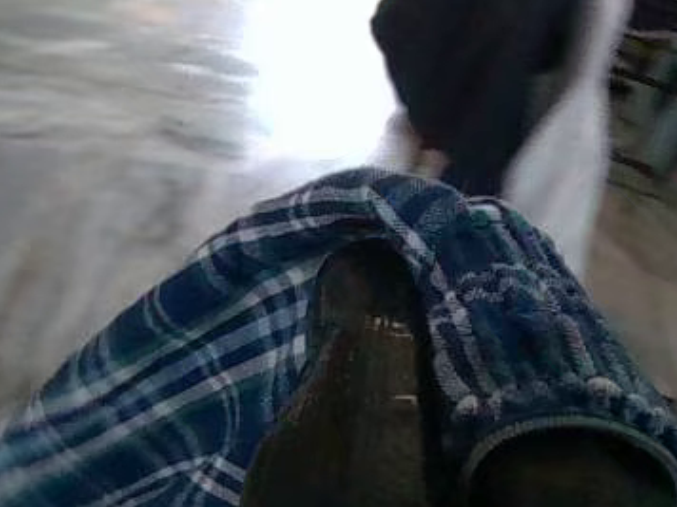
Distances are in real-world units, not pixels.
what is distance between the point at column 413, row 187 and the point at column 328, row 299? roughly 18 mm
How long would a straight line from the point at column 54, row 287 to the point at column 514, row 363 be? roughly 1149 mm
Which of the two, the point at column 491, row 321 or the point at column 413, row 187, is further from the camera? the point at column 413, row 187
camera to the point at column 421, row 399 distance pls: roughly 66 mm
